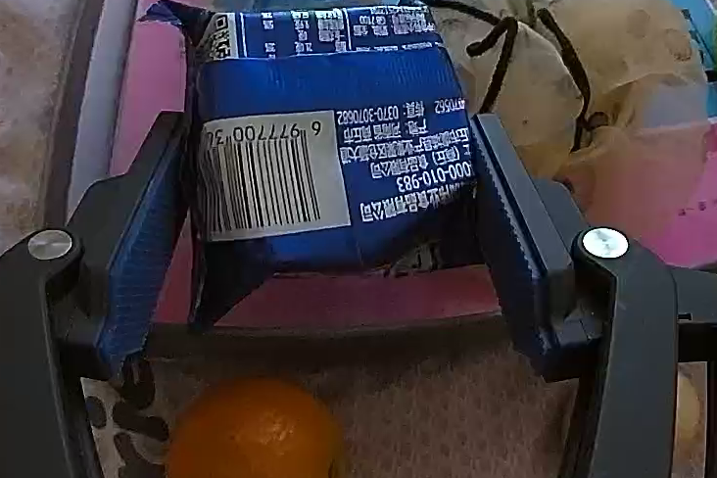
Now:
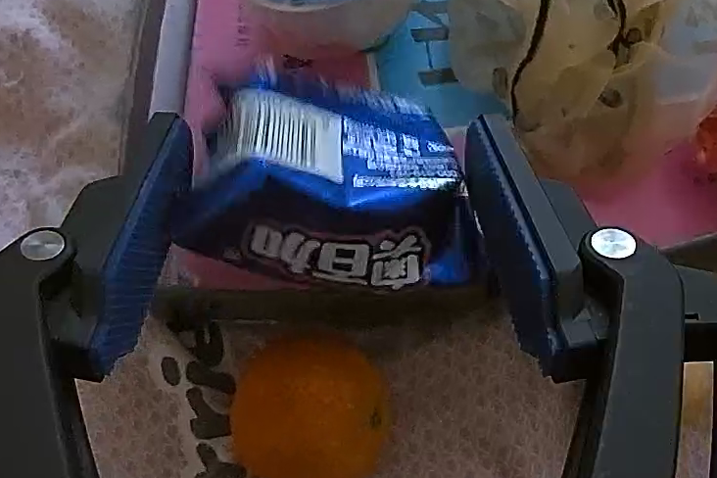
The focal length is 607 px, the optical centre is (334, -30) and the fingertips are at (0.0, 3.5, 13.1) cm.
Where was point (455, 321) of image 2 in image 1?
[415, 364]
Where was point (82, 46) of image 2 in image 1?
[10, 49]
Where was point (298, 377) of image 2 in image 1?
[244, 423]
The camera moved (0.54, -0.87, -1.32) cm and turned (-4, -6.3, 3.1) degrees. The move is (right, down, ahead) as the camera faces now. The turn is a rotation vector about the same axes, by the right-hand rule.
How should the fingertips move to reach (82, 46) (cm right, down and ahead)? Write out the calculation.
In image 1: (10, 49)
Lens distortion: too large to triangulate
Depth ≈ 19.5 cm
Right of the camera ≈ -8.7 cm
Down from the camera ≈ 2.6 cm
From the fingertips = (right, down, depth) - fingertips = (-8.7, 2.6, 19.5) - (0.0, 3.5, 13.1) = (-8.7, -0.9, 6.4) cm
Between the fingers? no
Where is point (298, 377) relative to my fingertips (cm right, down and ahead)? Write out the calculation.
In image 1: (244, 423)
Lens distortion: too large to triangulate
Depth ≈ 10.6 cm
Right of the camera ≈ -0.7 cm
Down from the camera ≈ 8.5 cm
From the fingertips = (right, down, depth) - fingertips = (-0.7, 8.5, 10.6) - (0.0, 3.5, 13.1) = (-0.7, 5.0, -2.5) cm
Between the fingers? no
